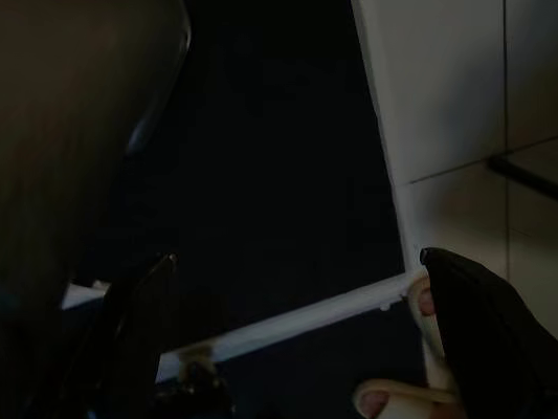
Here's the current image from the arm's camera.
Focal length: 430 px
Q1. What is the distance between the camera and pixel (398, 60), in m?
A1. 0.584 m

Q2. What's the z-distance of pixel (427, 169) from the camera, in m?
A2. 0.679 m

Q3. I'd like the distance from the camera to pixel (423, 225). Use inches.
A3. 28.6 in

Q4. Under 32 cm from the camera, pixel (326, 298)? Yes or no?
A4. No

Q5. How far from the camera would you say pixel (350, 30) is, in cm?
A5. 54.2 cm

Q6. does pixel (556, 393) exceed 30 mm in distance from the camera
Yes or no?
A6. Yes

